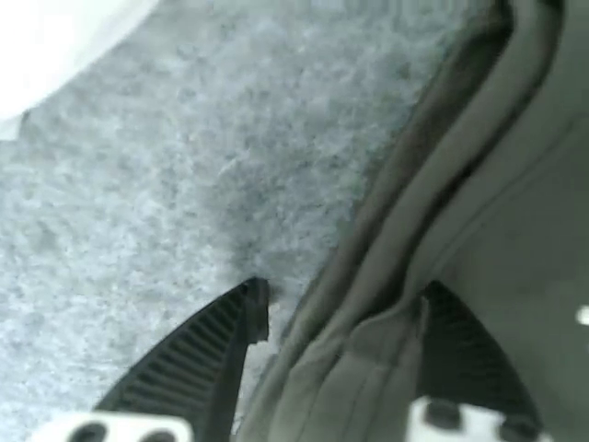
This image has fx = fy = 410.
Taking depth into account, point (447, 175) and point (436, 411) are 1.9 in apart.
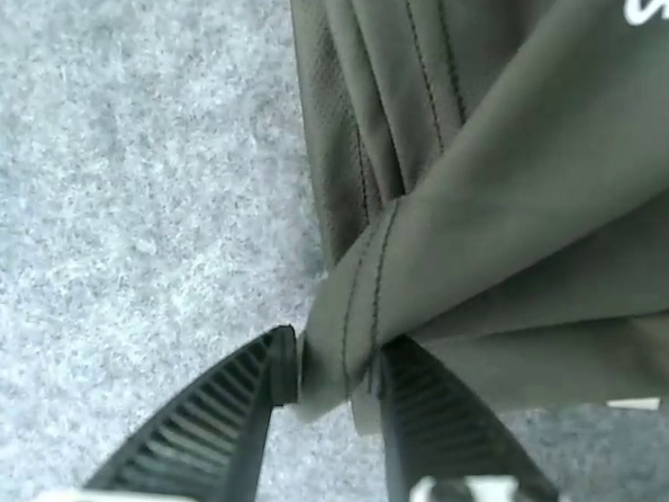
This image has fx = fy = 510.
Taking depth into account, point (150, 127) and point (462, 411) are 4.1 in apart.
